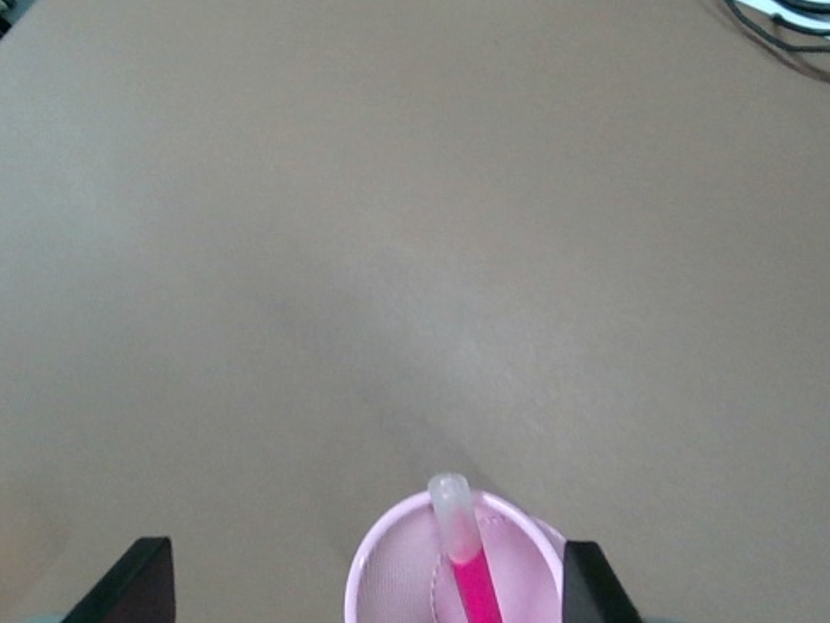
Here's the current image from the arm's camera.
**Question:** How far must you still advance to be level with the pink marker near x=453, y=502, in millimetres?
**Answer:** 80 millimetres

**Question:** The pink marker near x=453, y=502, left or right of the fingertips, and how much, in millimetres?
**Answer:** 26 millimetres to the right

